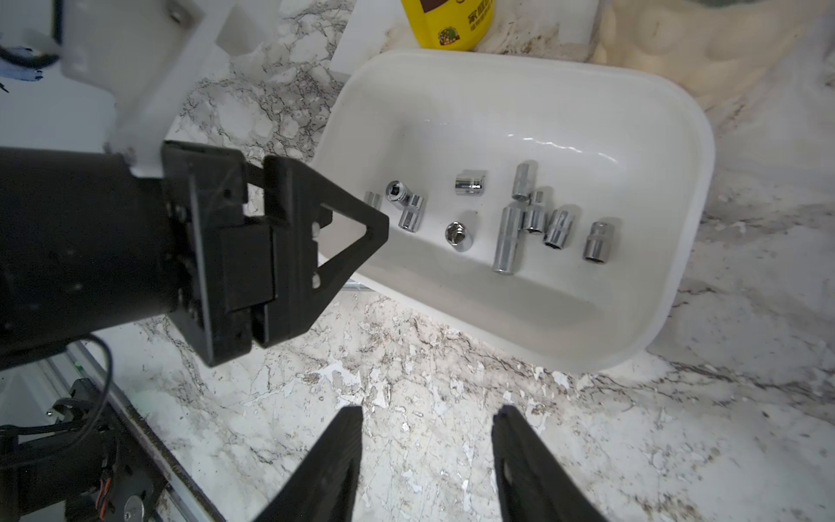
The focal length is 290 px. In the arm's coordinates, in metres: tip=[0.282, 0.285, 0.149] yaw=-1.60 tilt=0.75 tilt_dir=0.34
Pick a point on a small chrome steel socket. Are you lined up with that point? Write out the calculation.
Small chrome steel socket: pixel (558, 232)
Where the gripper would land if it went straight down: (478, 370)
Gap right in the image ≈ 0.062 m
Gap up in the image ≈ 0.093 m
Image right, in the arm's axes = (cos(yaw), sin(yaw)) = (cos(-1.60), sin(-1.60)) = (-0.029, -1.000)
Image up, in the arm's axes = (-sin(yaw), cos(yaw)) = (1.000, -0.029)
Move = gap right × image right + gap up × image up = 0.062 × (-0.029, -1.000) + 0.093 × (1.000, -0.029) = (0.091, -0.065) m
Goal = tip + move = (0.282, 0.285) + (0.091, -0.065) = (0.373, 0.220) m
Distance to move = √(0.091² + (-0.065)²) = 0.112 m
Lined up (within 0.02 m)? 0.112 ≥ 0.02, so no
